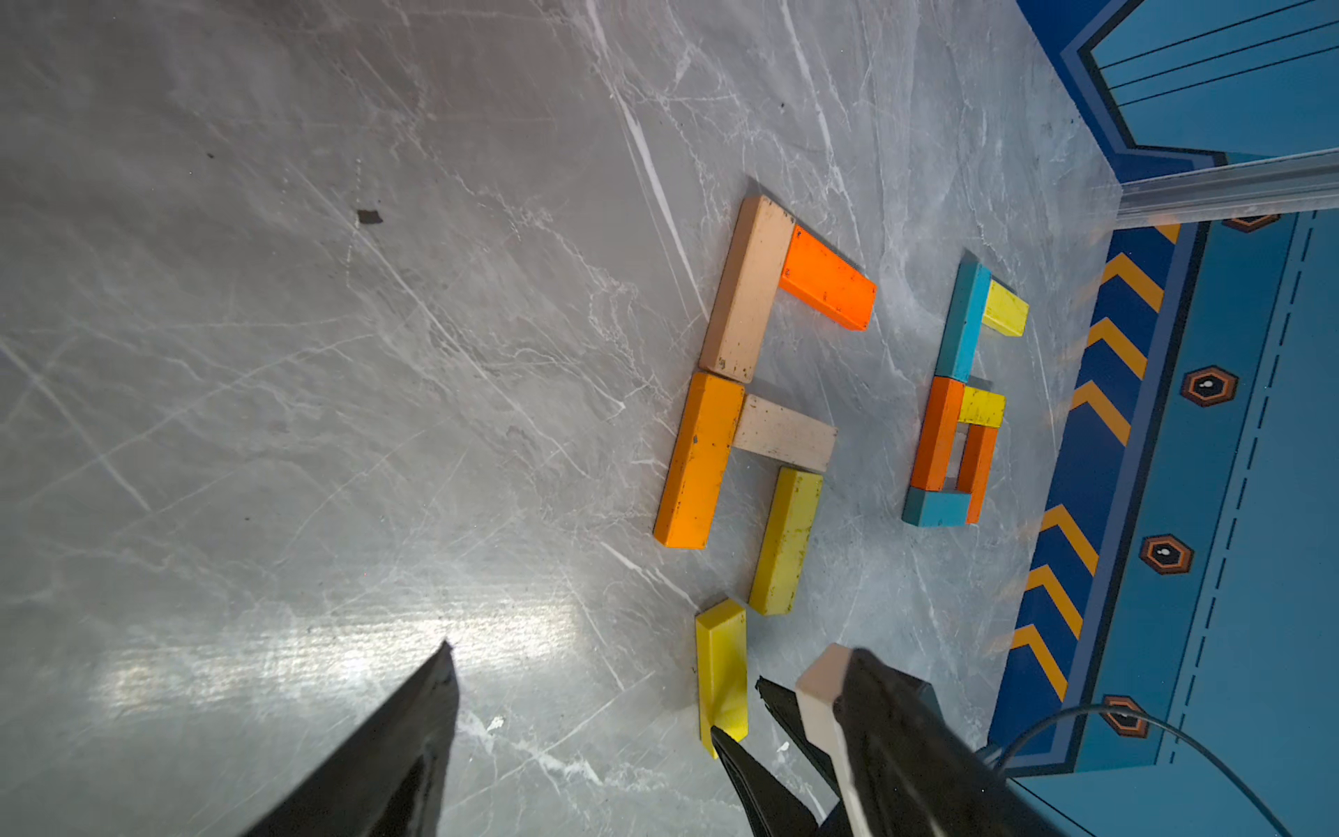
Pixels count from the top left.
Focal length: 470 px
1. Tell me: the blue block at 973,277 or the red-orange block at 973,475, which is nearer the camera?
blue block
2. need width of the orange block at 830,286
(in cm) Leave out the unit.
3.4
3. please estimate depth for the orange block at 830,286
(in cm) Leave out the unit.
28.2
